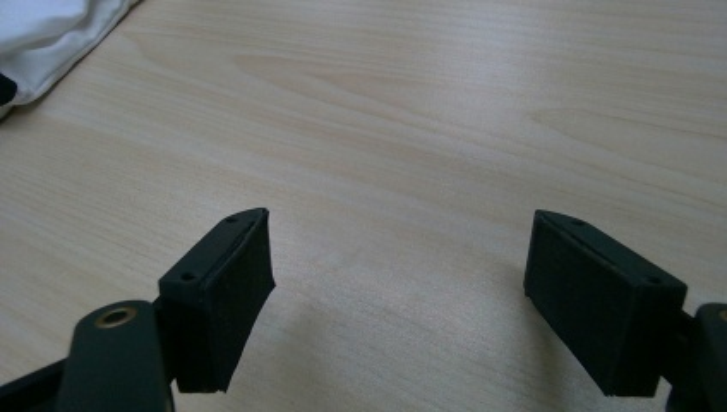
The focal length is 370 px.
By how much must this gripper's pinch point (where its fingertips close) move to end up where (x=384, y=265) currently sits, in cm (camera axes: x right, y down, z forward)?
(-0.2, 1.2, 0.5)

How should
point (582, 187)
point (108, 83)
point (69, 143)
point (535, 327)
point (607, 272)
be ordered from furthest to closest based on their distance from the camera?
point (108, 83) > point (69, 143) > point (582, 187) > point (535, 327) > point (607, 272)

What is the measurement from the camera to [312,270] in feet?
0.391

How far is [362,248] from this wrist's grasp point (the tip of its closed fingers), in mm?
15

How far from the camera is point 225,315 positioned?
0.228 feet

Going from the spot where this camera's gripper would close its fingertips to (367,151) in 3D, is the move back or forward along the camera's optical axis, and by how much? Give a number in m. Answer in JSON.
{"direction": "forward", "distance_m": 0.032}

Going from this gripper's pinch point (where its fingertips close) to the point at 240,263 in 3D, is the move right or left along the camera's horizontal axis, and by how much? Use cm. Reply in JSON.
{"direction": "left", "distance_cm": 3.4}

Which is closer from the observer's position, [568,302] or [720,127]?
[568,302]

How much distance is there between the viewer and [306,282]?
0.117 meters

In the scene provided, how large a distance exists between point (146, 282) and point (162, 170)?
49mm

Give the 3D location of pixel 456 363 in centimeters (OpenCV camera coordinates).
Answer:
(2.5, 4.2, 9.9)

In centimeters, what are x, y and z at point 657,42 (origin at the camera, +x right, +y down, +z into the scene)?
(12.8, -7.1, 16.1)

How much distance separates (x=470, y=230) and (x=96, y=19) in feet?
0.810

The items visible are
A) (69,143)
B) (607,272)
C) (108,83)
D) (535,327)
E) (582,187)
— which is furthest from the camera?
(108,83)

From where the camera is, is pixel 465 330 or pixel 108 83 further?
pixel 108 83

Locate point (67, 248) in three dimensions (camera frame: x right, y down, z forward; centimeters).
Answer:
(-10.8, 1.5, 13.5)

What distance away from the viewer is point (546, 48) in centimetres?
16.7

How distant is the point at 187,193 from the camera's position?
0.467 feet

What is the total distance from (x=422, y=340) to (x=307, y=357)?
32mm

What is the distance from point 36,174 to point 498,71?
0.204 m

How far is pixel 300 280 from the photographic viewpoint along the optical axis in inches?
4.63

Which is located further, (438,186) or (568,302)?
(438,186)

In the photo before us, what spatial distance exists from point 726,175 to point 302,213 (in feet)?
0.463

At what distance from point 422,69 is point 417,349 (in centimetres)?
12.2

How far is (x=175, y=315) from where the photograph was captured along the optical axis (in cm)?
6.4

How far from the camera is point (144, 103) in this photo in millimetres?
178

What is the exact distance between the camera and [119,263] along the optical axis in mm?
129
